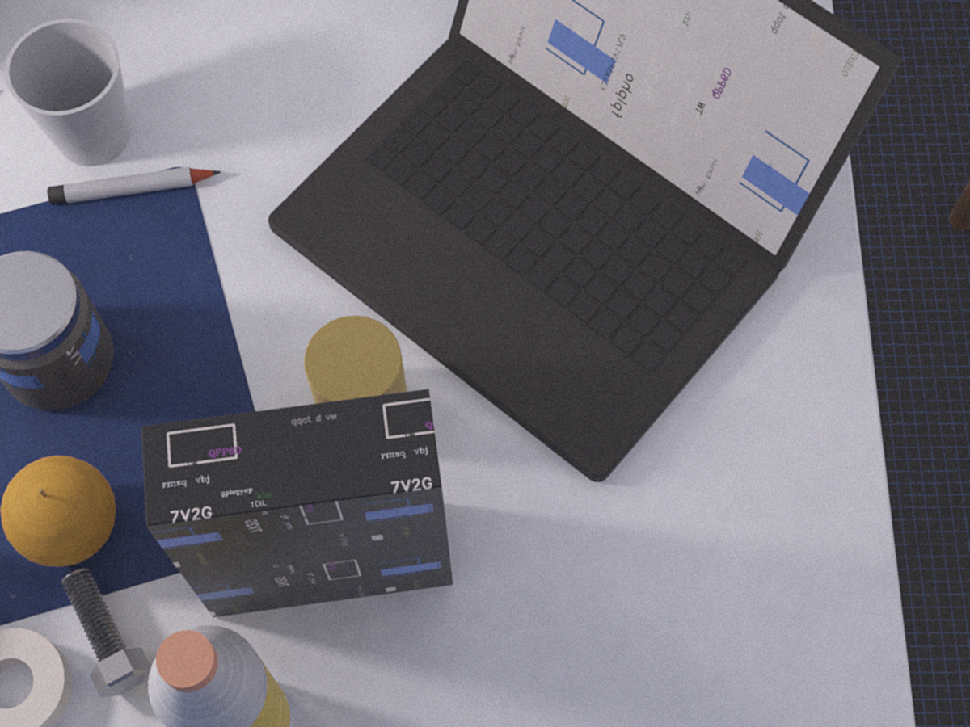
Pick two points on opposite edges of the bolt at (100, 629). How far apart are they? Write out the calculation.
Actual span ≈ 8.5 cm
Edges: (73, 572), (129, 690)
Apparent span = √((129 - 73)² + (690 - 572)²) = 131 px
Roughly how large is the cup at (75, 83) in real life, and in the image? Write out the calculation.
Actual span ≈ 10.5 cm
Edges: (30, 30), (127, 144)
Apparent span = √((127 - 30)² + (144 - 30)²) = 150 px
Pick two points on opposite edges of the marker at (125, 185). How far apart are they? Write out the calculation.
Actual span ≈ 12.5 cm
Edges: (48, 196), (220, 172)
Apparent span = √((220 - 48)² + (196 - 172)²) = 174 px
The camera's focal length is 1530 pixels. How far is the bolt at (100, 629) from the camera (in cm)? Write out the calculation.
Depth = focal length · actual span / apparent span = 1530 · 8.5 / 131 = 99.3 cm
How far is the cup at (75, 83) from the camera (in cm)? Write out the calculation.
Depth = focal length · actual span / apparent span = 1530 · 10.5 / 150 = 107.1 cm
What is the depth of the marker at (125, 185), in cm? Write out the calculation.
Depth = focal length · actual span / apparent span = 1530 · 12.5 / 174 = 109.9 cm
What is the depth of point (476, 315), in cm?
106.7
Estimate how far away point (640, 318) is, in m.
1.063
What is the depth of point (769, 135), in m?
1.024
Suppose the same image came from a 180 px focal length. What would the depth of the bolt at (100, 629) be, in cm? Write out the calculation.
Depth = focal length · actual span / apparent span = 180 · 8.5 / 131 = 11.7 cm
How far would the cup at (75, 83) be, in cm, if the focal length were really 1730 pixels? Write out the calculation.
Depth = focal length · actual span / apparent span = 1730 · 10.5 / 150 = 121.1 cm
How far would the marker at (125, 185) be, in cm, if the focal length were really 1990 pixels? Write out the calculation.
Depth = focal length · actual span / apparent span = 1990 · 12.5 / 174 = 143.0 cm
